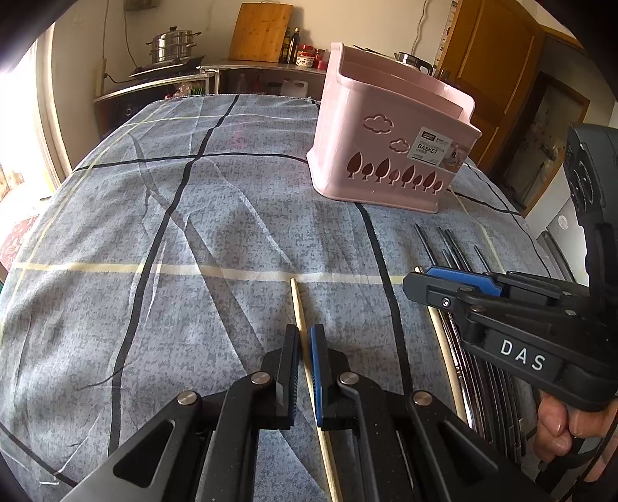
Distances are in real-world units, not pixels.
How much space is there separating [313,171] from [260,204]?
0.08m

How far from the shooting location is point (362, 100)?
13.7 centimetres

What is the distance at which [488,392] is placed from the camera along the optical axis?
119mm

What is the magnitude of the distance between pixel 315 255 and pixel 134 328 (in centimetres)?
12.6

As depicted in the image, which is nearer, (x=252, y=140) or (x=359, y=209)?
(x=359, y=209)

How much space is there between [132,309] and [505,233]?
0.42 meters

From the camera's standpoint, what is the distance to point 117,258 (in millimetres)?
130

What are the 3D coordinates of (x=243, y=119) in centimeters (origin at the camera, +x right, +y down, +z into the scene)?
(-9.4, -22.8, 29.7)

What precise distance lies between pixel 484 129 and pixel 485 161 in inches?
11.24

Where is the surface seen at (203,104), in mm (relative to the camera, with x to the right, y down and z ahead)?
(-192, -310, 334)

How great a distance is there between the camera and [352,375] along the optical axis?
0.262 ft

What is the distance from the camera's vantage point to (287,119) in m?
0.31

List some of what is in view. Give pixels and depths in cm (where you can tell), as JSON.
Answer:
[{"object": "wooden door", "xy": [491, 66]}, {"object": "steel pot", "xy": [173, 46]}, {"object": "single wooden chopstick", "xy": [298, 305], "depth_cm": 13.7}, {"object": "table cloth", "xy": [192, 239], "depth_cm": 15.1}, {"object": "wooden cutting board", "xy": [258, 31]}]

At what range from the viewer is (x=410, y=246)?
187 mm

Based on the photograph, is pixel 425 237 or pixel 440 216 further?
pixel 440 216

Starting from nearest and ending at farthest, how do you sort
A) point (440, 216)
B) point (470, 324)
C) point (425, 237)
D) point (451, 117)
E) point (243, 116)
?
point (470, 324)
point (451, 117)
point (425, 237)
point (440, 216)
point (243, 116)

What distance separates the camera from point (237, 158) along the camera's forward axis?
22.1cm

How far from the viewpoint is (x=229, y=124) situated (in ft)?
0.91
